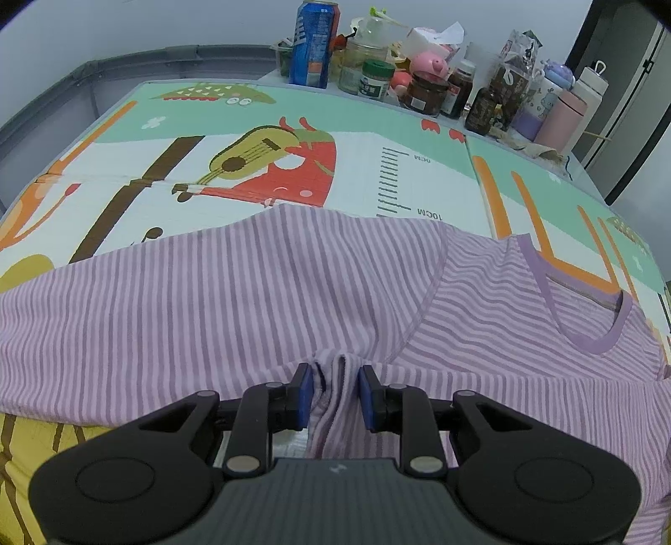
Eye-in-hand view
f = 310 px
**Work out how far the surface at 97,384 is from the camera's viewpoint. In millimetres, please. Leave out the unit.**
142

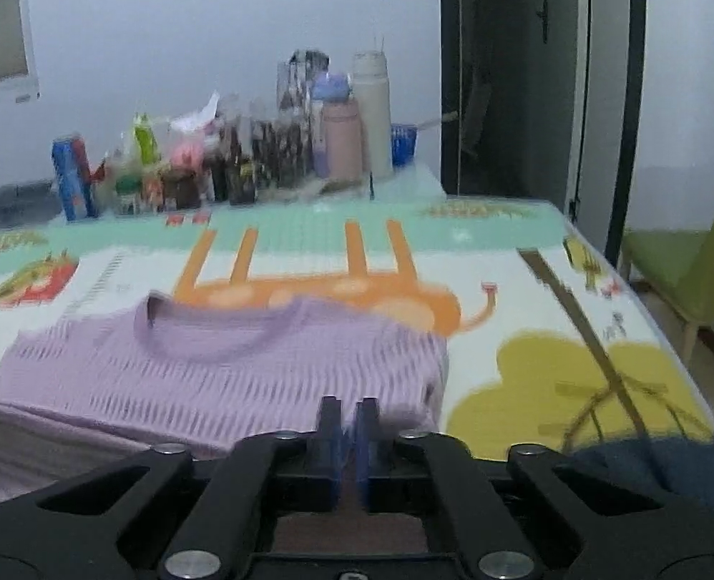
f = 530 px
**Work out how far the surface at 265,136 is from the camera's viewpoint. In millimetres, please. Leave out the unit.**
932

